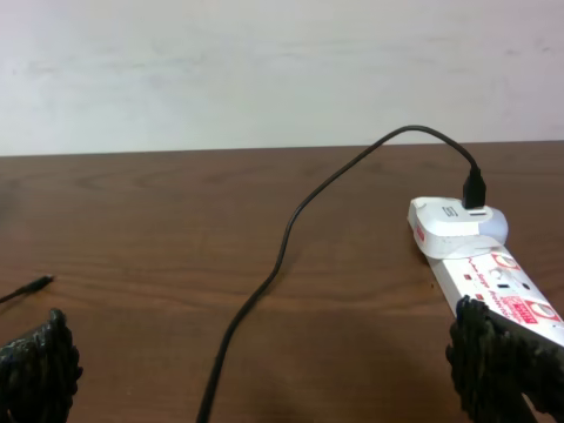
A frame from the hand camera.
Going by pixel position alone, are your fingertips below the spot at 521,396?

no

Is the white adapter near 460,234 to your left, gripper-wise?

no

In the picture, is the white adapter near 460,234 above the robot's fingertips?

yes

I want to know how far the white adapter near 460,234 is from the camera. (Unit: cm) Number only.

30.9

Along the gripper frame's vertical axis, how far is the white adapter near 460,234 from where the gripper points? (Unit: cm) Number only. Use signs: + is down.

7.6

